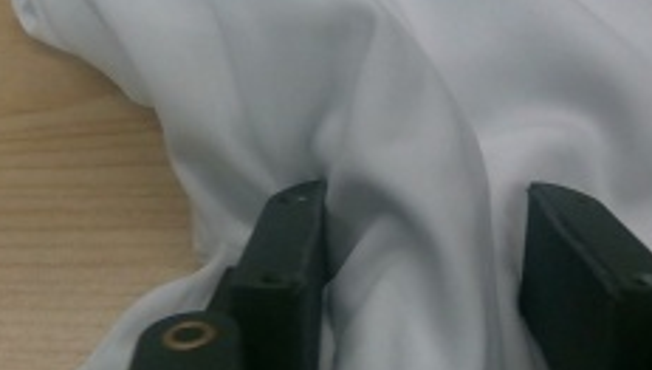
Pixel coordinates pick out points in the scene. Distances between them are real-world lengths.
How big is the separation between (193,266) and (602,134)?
7.3 cm

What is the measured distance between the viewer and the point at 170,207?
0.413ft

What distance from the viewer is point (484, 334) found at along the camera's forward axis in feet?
0.268

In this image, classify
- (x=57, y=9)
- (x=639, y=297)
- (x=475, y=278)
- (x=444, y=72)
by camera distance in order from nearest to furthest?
(x=639, y=297) → (x=475, y=278) → (x=444, y=72) → (x=57, y=9)

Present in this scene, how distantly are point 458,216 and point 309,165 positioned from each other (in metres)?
0.026

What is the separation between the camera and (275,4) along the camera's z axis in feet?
0.337

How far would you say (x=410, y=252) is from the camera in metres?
0.087

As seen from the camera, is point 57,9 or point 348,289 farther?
point 57,9

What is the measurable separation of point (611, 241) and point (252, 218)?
2.15 inches

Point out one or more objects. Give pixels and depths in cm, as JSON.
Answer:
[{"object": "cloth", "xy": [416, 69], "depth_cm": 9.5}]

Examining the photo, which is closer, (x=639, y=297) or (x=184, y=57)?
(x=639, y=297)

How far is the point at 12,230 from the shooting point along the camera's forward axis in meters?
0.127

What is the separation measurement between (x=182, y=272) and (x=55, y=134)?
0.052m

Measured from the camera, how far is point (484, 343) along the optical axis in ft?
0.266

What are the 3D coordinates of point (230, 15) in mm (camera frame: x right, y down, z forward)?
(-16, -29, 107)

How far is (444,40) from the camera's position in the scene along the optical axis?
10.8 centimetres

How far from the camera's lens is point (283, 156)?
10.0cm

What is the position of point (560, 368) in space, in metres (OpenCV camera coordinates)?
(0.031, 0.024, 0.078)
